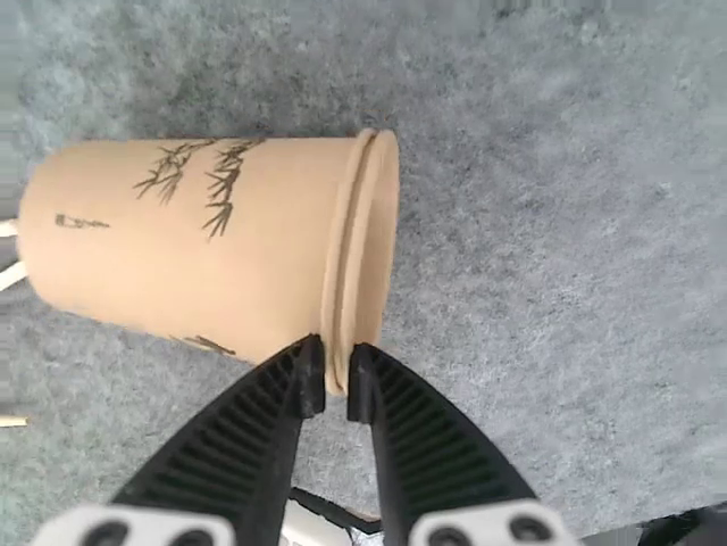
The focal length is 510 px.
> Depth to the spot at [598, 476], please. I need it in mm.
237 mm
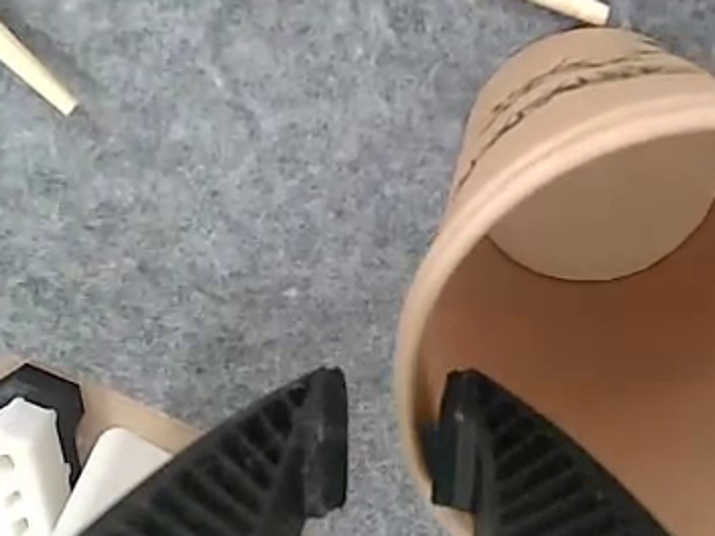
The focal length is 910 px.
> Depth to the spot at [553, 51], please. I need it in mm.
167 mm
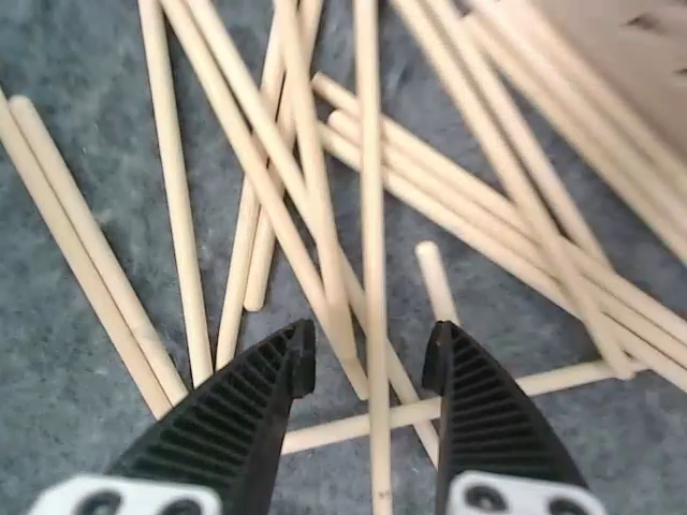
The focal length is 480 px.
> Depth to the spot at [315, 497], please. I need it in mm.
156 mm
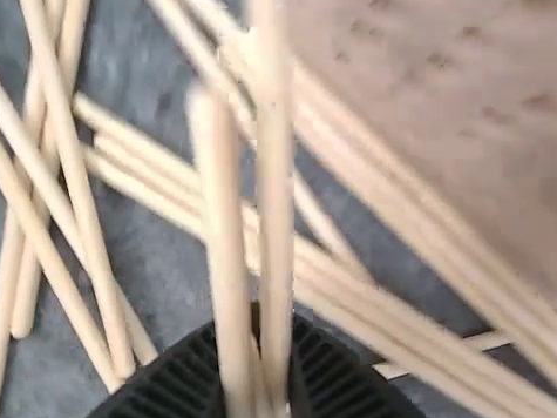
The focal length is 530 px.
> Depth to the spot at [473, 223], please. I need it in mm.
165 mm
